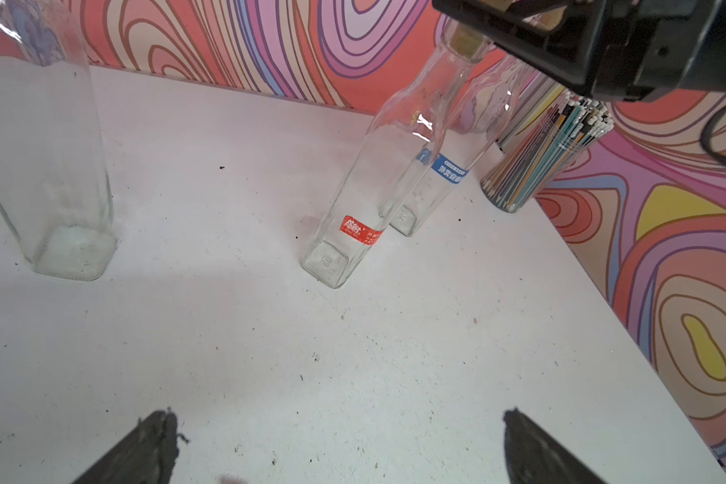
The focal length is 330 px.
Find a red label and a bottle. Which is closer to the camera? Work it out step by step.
Red label: pixel (352, 226), depth ≈ 29.8 cm
Bottle: pixel (405, 133), depth ≈ 23.7 cm
Compare the depths: 23.7 < 29.8
Closer to the camera: bottle
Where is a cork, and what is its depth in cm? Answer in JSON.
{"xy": [461, 46], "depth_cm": 20.0}
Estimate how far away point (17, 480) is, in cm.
20.6
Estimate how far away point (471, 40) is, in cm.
19.7
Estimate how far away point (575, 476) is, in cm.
6.9
